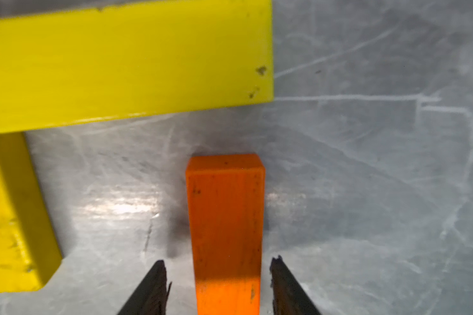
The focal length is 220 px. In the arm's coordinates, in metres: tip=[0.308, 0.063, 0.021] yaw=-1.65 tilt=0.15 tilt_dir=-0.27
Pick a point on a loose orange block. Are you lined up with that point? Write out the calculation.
Loose orange block: pixel (225, 221)
Spot straight below the gripper: (221, 272)
Error right in the image ~ 0.002 m
Error up in the image ~ 0.028 m
Image right, in the arm's axes = (cos(yaw), sin(yaw)) = (cos(-1.65), sin(-1.65)) = (-0.079, -0.997)
Image up, in the arm's axes = (-sin(yaw), cos(yaw)) = (0.997, -0.079)
Move = error right * image right + error up * image up = 0.002 * (-0.079, -0.997) + 0.028 * (0.997, -0.079) = (0.028, -0.004) m
Goal = tip + move = (0.308, 0.063) + (0.028, -0.004) = (0.336, 0.059) m
Length of the move = sqrt(0.028**2 + (-0.004)**2) = 0.028 m
Lined up (within 0.02 m)? 0.028 >= 0.02, so no
